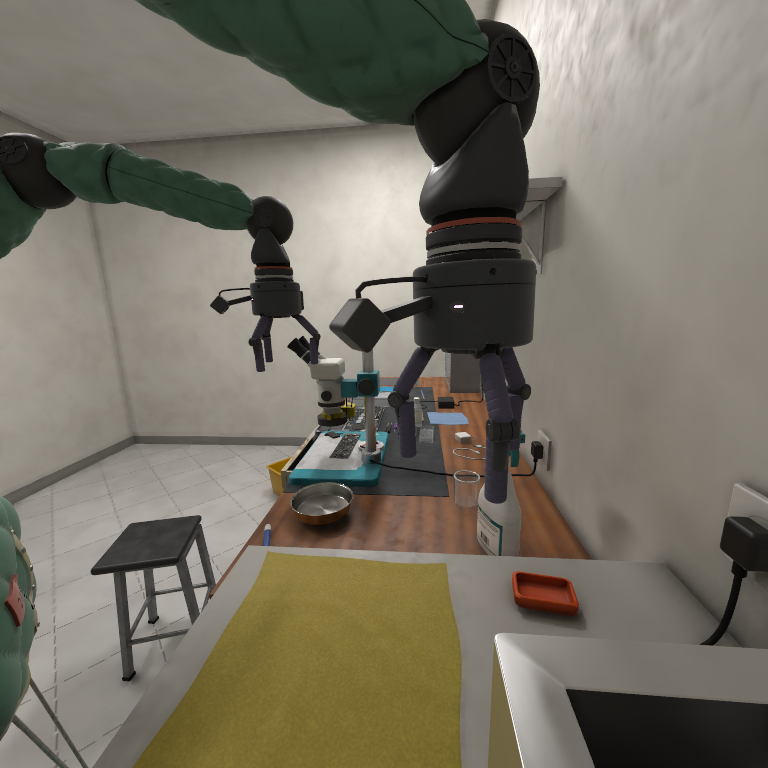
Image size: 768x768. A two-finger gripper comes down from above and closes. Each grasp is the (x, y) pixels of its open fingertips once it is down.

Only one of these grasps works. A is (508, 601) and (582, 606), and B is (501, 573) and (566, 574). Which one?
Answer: A

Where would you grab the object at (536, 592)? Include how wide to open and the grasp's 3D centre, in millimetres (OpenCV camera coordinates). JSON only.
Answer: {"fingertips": [[541, 571], [546, 626]], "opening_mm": 87, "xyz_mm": [195, 259, 438]}

